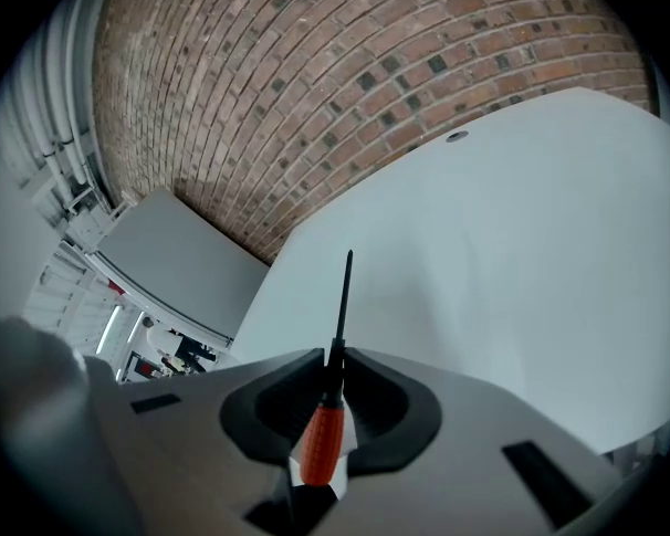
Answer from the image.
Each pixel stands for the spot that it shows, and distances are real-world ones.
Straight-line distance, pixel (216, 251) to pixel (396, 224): 0.936 meters.
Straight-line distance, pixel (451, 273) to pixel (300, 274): 0.355 meters.
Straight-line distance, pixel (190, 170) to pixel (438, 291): 1.073 meters.
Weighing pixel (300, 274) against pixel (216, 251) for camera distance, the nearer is pixel (300, 274).
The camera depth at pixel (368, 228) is 0.333 meters.
